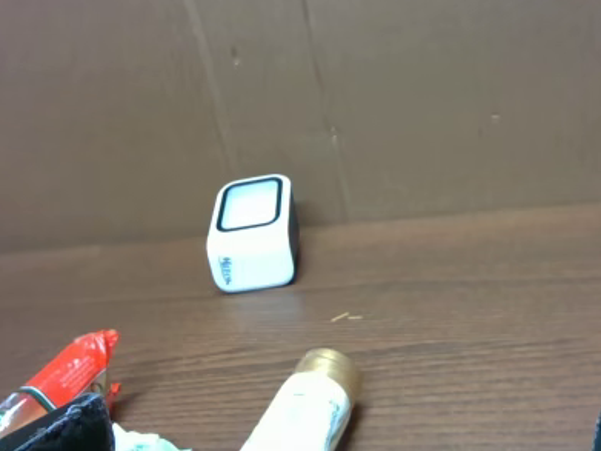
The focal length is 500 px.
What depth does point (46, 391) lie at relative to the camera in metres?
0.36

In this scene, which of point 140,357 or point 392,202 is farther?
point 392,202

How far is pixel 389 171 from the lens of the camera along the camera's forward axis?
61.8 centimetres

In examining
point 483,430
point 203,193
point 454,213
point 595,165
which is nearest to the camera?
point 483,430

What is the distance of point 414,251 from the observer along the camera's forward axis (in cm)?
54.3

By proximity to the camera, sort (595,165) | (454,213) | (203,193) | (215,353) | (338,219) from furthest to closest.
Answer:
(203,193) → (338,219) → (454,213) → (595,165) → (215,353)

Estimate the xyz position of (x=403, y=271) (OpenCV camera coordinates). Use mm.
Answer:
(108, 48, 510)

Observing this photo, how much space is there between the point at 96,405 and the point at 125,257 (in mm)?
662

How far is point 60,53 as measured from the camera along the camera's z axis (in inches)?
27.27

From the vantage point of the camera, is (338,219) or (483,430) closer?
(483,430)

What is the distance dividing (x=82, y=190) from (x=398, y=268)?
51.6cm

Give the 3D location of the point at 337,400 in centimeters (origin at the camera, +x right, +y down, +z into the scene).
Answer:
(2.4, 11.0, 30.8)

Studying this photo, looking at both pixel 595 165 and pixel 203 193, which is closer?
pixel 595 165

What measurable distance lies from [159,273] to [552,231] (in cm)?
47.2

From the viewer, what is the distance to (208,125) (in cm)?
67.0

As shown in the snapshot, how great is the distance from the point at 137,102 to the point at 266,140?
7.22 inches

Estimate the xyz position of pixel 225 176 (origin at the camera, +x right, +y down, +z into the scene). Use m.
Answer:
(-0.100, -0.066, 0.695)

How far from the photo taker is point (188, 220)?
2.452 feet

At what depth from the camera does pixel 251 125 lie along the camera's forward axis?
651 mm

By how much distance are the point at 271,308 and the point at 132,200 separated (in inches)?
14.10

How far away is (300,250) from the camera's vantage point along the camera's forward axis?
61.6cm

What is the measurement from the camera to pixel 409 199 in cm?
62.4

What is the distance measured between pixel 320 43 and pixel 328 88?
0.05 m
